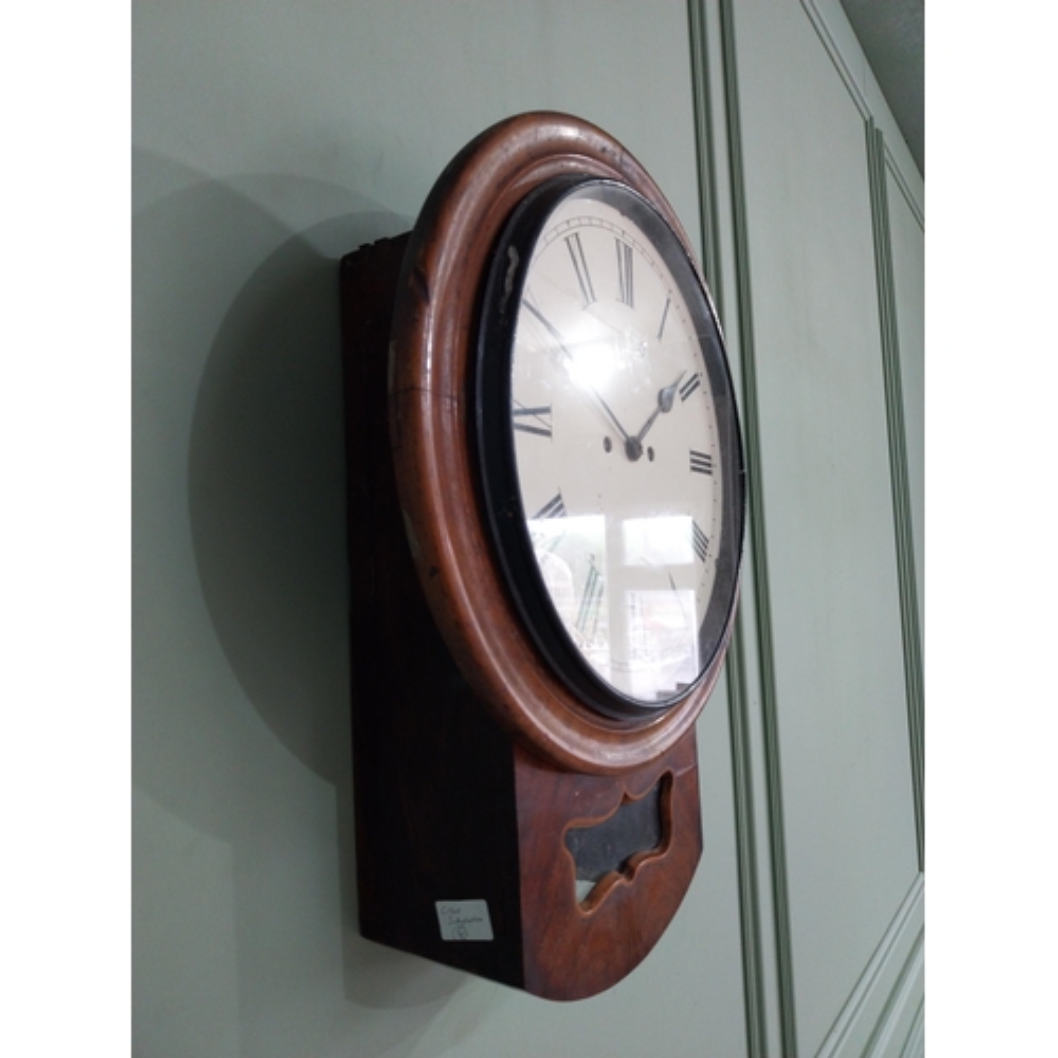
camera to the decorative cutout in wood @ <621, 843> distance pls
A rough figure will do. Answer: 84 cm.
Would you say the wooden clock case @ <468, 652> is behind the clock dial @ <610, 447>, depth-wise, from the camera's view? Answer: No.
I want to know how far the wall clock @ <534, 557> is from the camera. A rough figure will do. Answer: 73 cm.
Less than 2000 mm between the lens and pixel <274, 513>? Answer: Yes.
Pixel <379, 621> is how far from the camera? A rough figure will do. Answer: 79 cm.
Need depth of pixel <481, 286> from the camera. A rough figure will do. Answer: 74 cm.
